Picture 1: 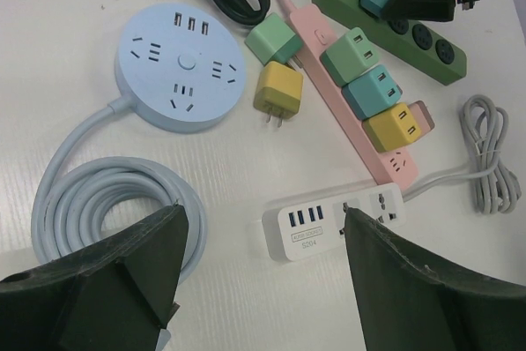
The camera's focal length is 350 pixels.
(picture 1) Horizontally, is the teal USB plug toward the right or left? right
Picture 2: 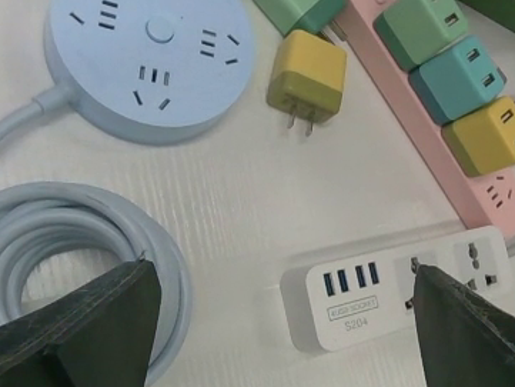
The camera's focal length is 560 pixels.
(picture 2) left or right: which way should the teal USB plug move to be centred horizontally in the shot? left
